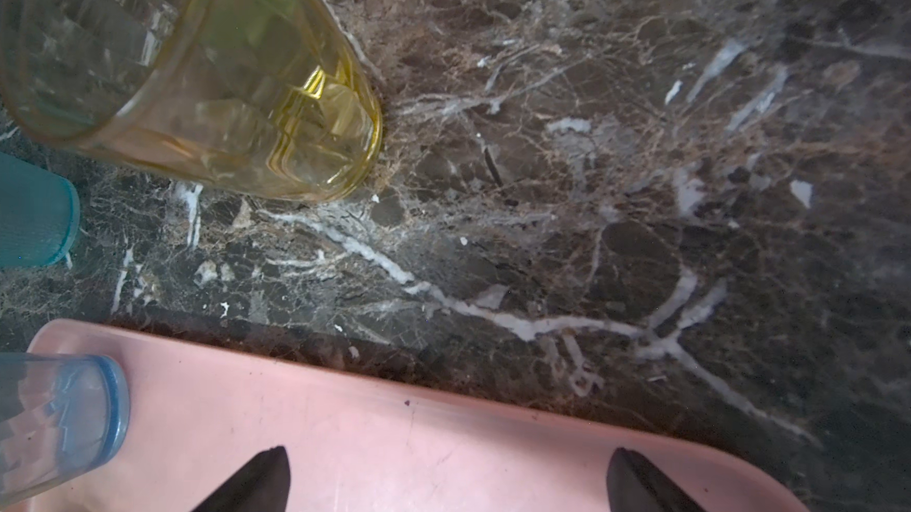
How far ahead of the fingertips, in the direction they point, is the pink tray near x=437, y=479?

2.6 centimeters

Looking through the gripper camera, what's the vertical distance between the gripper's aim line and the frosted teal-grey plastic tumbler near x=39, y=213?

Up 2.1 centimeters

Work out where to send the fingers, relative to themselves, to reach the short yellow faceted tumbler near x=177, y=64.

Left 5.6 centimeters, up 9.1 centimeters, forward 2.5 centimeters

find the forward offset of the frosted teal-grey plastic tumbler near x=39, y=213 from the fingertips along the gripper's axis

14.7 centimeters

in my own camera frame should I move up or down so I'm pointing straight at the pink tray

Down

is the frosted teal-grey plastic tumbler near x=39, y=213 more right than the gripper fingers

No

What lateral offset separates the pink tray from the gripper's fingertips?

Left 0.2 centimeters

